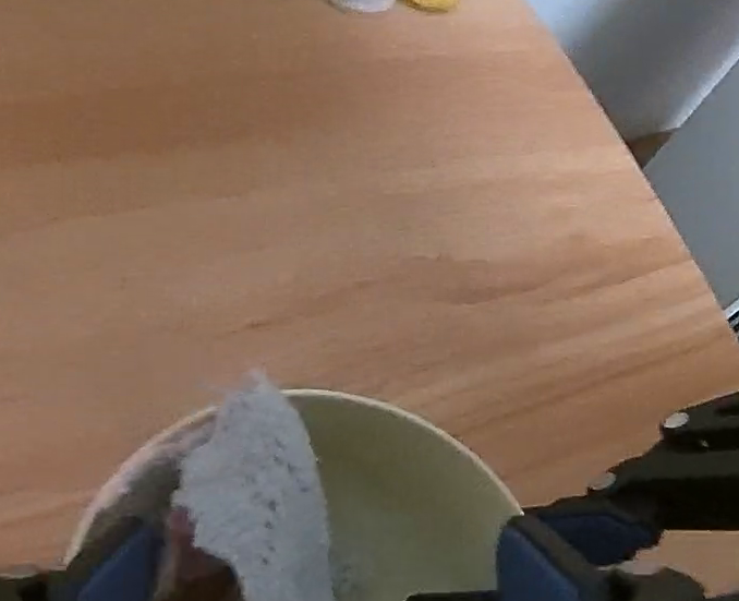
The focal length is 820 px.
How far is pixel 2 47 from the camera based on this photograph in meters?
0.301

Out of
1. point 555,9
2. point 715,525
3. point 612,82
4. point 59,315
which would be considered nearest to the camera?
point 715,525

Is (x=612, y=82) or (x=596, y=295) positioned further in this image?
(x=612, y=82)

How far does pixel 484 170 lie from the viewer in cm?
34.9

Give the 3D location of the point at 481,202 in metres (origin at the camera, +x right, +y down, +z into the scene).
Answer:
(0.047, -0.041, 0.340)

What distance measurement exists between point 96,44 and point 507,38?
0.208 metres

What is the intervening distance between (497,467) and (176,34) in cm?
22.3

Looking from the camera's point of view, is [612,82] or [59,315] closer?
[59,315]

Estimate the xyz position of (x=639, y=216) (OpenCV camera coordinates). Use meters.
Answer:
(0.128, -0.040, 0.370)

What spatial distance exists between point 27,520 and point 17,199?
11.6 centimetres

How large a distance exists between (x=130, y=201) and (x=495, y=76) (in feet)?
0.637

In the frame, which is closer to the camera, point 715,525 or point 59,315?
point 715,525

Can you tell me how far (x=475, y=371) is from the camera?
0.295 m

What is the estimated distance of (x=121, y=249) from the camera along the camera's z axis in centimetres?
27.3

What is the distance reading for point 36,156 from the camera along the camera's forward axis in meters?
0.280

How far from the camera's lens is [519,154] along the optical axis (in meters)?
0.363

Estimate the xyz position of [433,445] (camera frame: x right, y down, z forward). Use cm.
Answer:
(1.6, 3.6, 20.2)

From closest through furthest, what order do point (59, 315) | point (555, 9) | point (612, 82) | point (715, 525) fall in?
point (715, 525) → point (59, 315) → point (555, 9) → point (612, 82)

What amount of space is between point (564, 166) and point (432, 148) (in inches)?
2.67

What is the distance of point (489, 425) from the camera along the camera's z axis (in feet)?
0.937

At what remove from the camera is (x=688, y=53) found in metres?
0.601

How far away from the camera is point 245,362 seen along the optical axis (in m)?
0.267

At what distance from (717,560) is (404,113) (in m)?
0.228
